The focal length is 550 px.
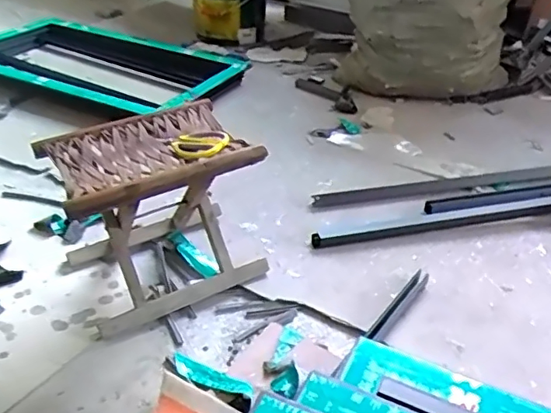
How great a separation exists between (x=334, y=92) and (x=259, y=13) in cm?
59.3

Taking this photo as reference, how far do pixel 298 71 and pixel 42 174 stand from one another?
3.232 feet

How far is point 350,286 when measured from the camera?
41.59 inches

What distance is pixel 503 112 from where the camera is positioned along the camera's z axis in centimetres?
174.5

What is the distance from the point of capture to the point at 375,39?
5.373ft

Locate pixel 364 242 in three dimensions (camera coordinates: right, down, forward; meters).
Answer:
(0.186, 0.075, 1.137)

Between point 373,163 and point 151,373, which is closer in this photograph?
point 151,373

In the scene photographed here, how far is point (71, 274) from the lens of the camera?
1.035 metres

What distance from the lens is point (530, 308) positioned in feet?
3.341

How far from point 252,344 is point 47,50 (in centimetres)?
147.1

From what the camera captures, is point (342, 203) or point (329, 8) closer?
point (342, 203)

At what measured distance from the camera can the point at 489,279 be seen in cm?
108.0

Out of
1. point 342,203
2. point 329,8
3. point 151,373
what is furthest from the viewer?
point 329,8

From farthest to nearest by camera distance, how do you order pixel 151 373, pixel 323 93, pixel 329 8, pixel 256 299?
1. pixel 329 8
2. pixel 323 93
3. pixel 256 299
4. pixel 151 373

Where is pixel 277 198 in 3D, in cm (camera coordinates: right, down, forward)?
(0.6, -1.9, 127.3)

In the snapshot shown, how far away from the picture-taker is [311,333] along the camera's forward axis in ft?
3.118

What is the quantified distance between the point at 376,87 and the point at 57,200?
1.060 m

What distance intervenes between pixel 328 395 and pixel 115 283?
609 mm

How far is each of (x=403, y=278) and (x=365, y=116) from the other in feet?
2.283

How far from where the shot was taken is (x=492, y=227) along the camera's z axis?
3.965 feet

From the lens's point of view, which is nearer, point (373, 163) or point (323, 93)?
point (373, 163)

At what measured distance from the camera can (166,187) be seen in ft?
2.727

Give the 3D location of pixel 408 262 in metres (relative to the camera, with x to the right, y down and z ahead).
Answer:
(0.270, 0.114, 1.107)
